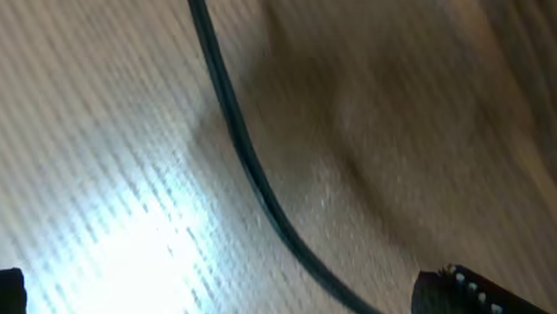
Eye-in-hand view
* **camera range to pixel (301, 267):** 0.16 m.
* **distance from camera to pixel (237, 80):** 0.15 m.
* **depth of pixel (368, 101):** 0.15 m.
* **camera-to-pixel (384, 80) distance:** 0.15 m.
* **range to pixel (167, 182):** 0.16 m.
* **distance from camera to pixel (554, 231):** 0.15 m.
